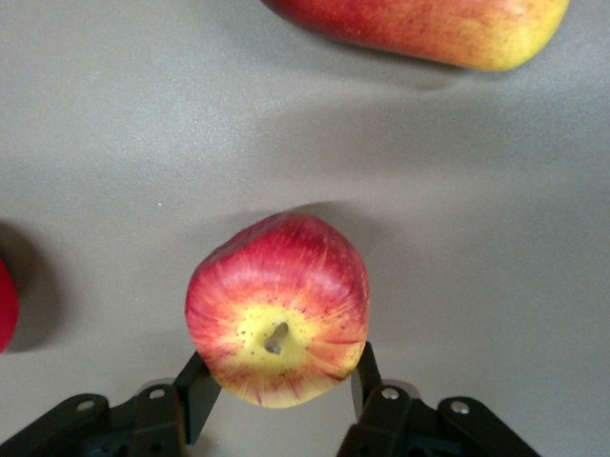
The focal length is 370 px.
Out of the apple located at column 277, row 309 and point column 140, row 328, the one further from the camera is point column 140, row 328.
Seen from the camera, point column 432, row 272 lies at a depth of 179 millimetres.
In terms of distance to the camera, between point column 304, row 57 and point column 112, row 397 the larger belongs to point column 112, row 397.
